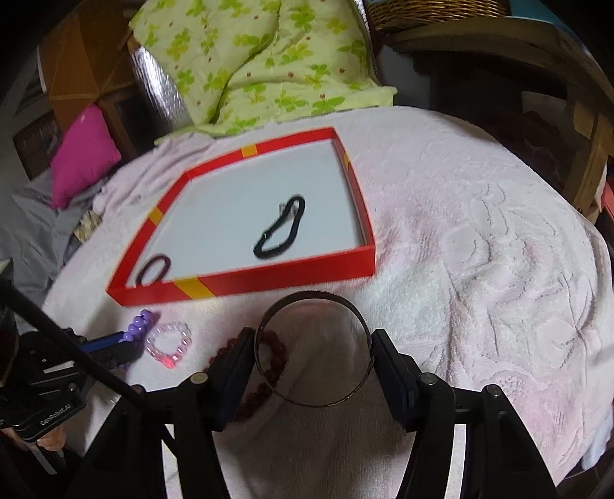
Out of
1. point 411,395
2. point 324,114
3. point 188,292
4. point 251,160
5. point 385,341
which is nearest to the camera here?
point 411,395

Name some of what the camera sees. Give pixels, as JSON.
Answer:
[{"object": "metal bangle", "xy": [312, 347]}]

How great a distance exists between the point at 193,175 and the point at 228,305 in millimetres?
300

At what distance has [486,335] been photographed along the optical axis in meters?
0.115

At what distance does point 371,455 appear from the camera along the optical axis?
0.093 m

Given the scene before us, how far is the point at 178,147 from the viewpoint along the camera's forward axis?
50.8cm

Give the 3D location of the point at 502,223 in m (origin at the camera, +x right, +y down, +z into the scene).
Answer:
(0.183, -0.045, 0.167)

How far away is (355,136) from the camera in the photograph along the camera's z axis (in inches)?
13.73

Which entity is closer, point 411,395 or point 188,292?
point 411,395

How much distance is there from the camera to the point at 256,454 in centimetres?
10.3

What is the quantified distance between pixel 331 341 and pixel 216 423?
0.089m

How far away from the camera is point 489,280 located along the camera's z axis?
137 mm

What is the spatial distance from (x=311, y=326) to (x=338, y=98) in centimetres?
62.1

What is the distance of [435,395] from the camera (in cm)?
6.4

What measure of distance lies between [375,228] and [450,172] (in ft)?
0.473

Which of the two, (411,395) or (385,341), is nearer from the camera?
(411,395)

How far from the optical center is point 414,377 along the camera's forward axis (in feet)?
0.251

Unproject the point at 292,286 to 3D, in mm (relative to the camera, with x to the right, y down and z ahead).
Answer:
(-14, 12, 170)
